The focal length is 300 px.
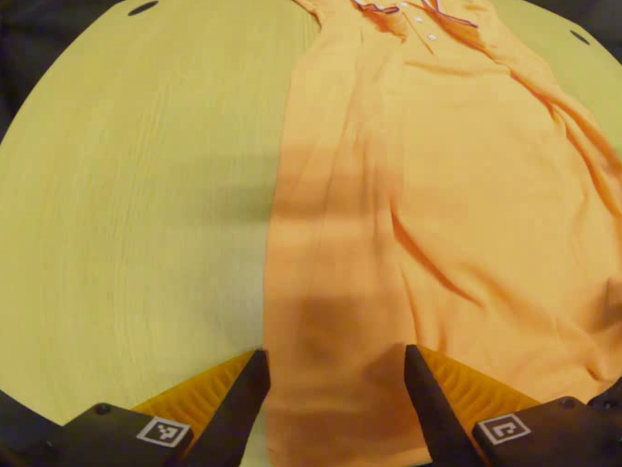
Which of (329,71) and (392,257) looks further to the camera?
(329,71)

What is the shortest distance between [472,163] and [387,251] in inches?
4.10

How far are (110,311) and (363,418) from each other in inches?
6.72

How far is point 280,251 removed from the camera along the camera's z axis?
0.547 ft

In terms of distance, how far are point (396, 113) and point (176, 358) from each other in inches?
9.46

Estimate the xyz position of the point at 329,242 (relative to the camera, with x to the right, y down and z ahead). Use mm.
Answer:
(10, 6, 168)

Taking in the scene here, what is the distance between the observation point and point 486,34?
22.5 cm

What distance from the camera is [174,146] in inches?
7.54

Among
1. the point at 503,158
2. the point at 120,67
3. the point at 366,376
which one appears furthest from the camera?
the point at 120,67

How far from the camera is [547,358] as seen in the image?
0.138 m

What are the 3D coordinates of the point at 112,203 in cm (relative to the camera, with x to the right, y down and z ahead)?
(-14.3, -2.4, 17.7)

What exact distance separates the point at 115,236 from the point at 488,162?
0.273m

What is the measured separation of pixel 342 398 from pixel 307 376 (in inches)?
0.95

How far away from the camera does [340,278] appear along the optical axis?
160 mm

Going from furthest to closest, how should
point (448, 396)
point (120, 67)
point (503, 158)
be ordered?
1. point (120, 67)
2. point (503, 158)
3. point (448, 396)

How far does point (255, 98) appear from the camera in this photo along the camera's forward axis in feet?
0.673

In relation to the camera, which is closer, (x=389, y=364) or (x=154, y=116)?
(x=389, y=364)

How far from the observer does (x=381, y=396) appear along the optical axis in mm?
138

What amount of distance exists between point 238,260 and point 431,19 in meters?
0.367

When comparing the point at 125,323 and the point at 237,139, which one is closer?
the point at 125,323

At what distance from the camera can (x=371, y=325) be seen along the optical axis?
150 mm

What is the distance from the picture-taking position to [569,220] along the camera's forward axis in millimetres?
170

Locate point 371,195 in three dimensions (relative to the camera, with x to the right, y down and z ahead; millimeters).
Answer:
(37, -26, 177)
